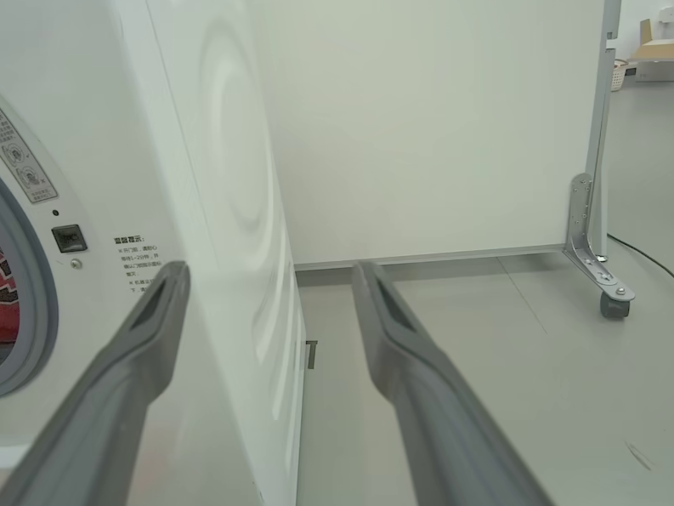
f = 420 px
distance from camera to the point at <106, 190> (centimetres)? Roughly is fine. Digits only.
23
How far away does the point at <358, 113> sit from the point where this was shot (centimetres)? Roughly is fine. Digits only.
76
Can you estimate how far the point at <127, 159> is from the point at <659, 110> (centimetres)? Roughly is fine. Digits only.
220
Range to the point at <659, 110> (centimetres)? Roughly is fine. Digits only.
185
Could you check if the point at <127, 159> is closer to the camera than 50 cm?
yes
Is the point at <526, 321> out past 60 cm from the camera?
yes
